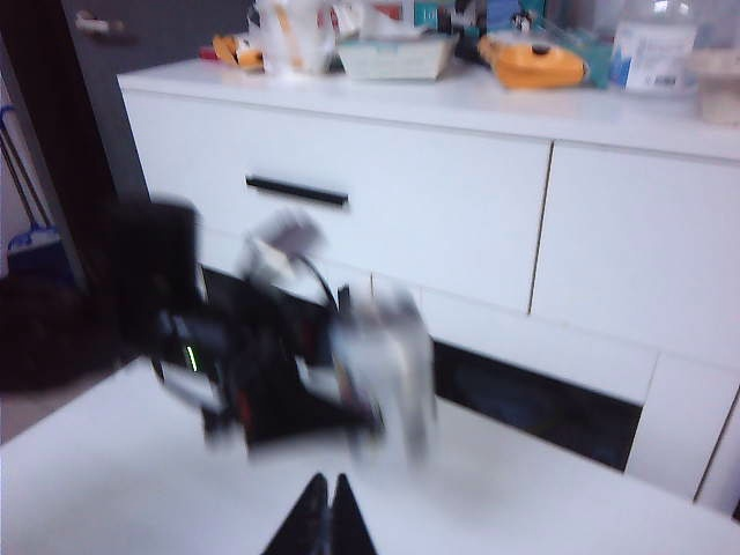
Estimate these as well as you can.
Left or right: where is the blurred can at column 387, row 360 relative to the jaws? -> right
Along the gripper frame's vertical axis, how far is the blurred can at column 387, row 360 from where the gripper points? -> down by 14 centimetres
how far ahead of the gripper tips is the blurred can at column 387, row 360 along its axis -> 19 centimetres
